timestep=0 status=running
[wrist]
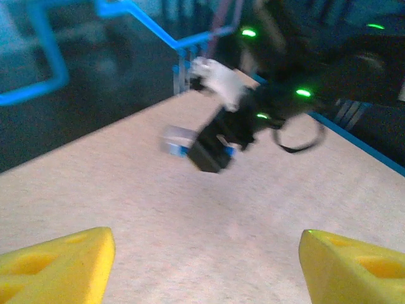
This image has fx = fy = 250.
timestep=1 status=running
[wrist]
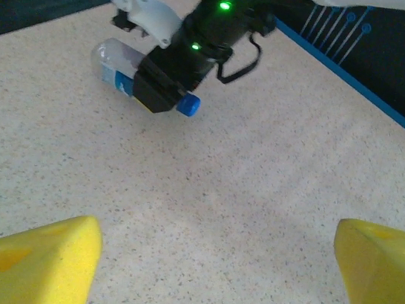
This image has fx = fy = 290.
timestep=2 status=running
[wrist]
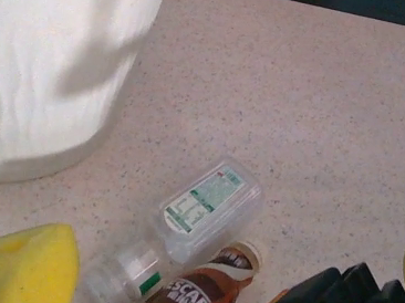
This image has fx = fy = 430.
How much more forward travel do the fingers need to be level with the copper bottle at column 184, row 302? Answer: approximately 13.8 cm
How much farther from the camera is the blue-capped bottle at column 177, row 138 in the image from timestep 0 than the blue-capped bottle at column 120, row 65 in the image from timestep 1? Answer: 12.7 cm
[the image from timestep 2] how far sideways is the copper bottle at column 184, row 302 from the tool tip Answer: 3.9 cm left
